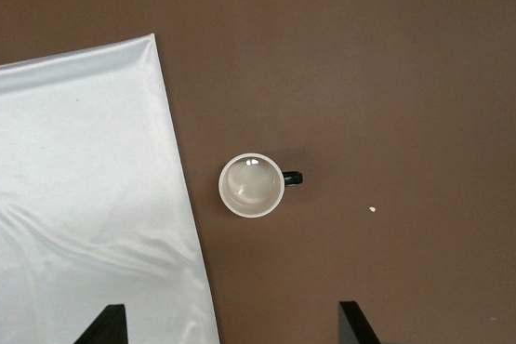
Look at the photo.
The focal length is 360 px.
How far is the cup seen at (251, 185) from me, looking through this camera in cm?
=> 60.5 centimetres.
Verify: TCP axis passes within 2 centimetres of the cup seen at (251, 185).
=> Yes.
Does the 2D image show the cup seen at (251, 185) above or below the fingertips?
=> Above.
